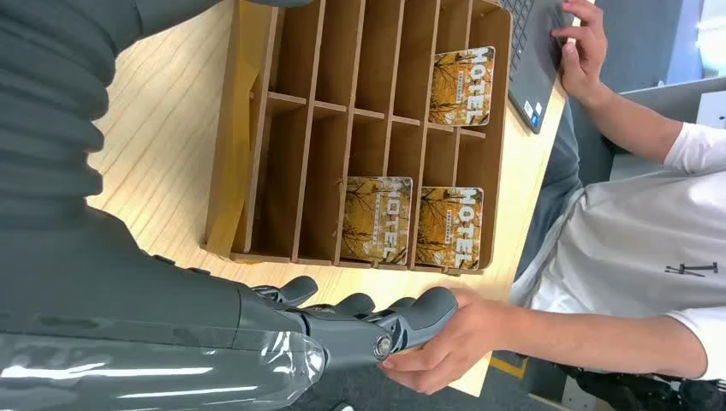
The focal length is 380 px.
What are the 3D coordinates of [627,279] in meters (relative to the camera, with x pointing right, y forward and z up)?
(0.452, 0.650, -0.129)

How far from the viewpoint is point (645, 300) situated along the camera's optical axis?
24.75 inches

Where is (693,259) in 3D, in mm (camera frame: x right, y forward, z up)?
(511, 587, -85)

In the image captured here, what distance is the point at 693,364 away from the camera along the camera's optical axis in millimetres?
470

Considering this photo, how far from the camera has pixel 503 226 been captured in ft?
1.868

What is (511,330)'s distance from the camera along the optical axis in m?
0.438

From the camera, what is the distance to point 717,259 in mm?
565

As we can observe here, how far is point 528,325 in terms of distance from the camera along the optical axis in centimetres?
44.4

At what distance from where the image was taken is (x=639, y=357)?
1.525 feet

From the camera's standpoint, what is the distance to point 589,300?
700 millimetres

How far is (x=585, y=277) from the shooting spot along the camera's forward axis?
27.97 inches
